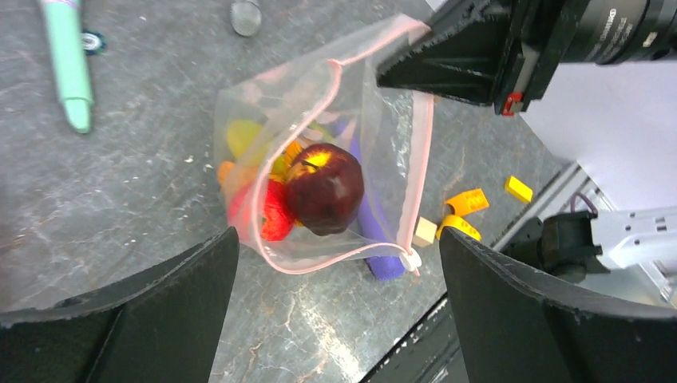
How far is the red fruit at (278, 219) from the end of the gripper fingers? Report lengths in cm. Roughly 17.2 centimeters.
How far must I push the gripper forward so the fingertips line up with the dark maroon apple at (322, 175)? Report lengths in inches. Roughly 4.4 inches.
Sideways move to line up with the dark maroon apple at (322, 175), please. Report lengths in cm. 1.5 centimeters left.
